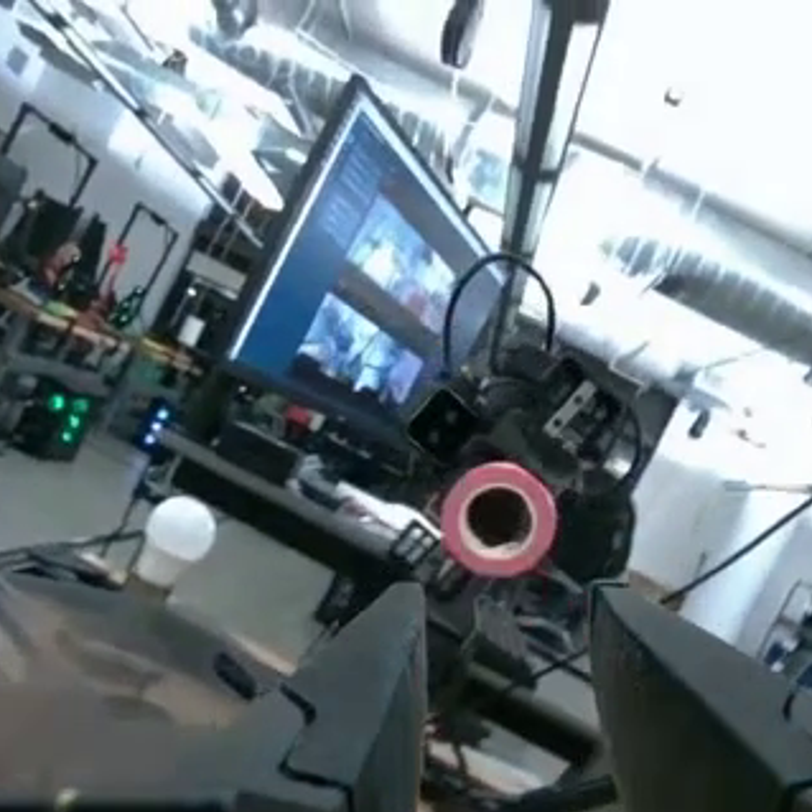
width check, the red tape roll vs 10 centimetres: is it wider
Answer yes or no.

No

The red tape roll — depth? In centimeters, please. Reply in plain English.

Looking through the camera, the red tape roll is about 45.9 centimetres away.

